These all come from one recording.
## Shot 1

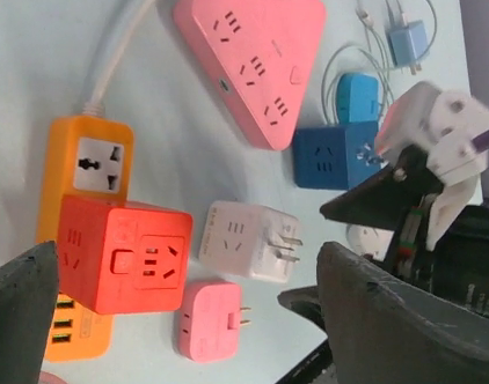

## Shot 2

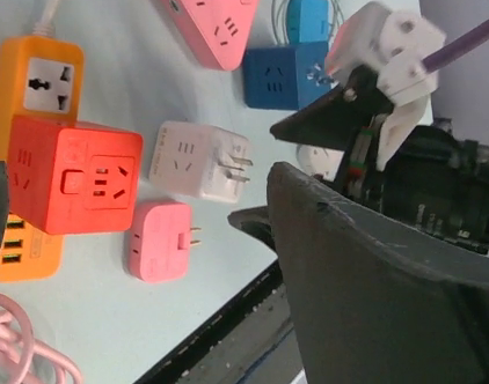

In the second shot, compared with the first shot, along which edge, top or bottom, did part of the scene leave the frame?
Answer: Top
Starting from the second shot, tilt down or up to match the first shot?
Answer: Up
